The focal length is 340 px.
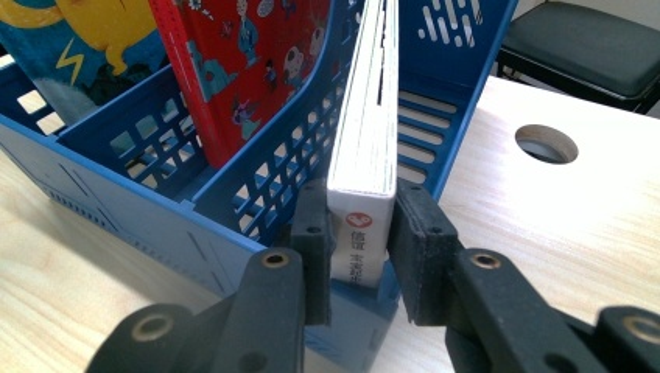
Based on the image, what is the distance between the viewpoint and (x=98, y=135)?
0.565 feet

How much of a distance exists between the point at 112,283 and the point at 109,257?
20mm

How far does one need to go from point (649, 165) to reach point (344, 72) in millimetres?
256

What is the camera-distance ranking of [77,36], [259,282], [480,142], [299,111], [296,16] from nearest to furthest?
[259,282], [299,111], [77,36], [296,16], [480,142]

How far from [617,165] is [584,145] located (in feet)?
0.091

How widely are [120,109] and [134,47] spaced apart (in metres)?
0.083

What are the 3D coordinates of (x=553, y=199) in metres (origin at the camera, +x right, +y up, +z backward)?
(0.165, -0.010, -0.246)

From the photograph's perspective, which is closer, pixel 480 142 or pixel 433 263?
pixel 433 263

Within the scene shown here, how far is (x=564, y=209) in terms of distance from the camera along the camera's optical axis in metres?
0.241

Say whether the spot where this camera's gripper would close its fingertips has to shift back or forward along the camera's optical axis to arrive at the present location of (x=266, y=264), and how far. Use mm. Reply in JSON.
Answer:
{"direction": "back", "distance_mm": 42}

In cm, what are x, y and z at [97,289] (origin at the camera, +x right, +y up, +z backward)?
(-13.8, -6.2, -20.0)

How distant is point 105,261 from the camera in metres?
0.212

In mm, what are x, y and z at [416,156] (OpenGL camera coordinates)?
(71, 25, -273)

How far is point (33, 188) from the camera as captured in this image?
0.250 metres

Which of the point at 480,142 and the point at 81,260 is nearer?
the point at 81,260

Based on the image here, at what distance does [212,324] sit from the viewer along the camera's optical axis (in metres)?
0.062

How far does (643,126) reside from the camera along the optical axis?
0.298m

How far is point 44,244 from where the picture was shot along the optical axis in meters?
0.220

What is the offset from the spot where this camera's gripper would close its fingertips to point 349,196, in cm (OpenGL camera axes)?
(-0.4, 0.6, 3.1)

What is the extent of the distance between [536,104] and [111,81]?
35.8 cm

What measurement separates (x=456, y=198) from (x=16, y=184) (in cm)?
33.0

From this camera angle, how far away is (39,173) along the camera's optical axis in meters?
0.204

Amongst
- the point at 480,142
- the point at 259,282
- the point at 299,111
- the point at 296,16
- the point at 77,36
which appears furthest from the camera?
the point at 480,142

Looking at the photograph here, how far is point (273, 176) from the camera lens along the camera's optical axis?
0.182 meters

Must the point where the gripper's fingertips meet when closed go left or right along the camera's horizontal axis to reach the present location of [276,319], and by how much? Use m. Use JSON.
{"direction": "left", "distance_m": 0.018}

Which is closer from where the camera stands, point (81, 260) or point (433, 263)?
point (433, 263)

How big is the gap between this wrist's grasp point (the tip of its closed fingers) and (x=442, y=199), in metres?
0.153
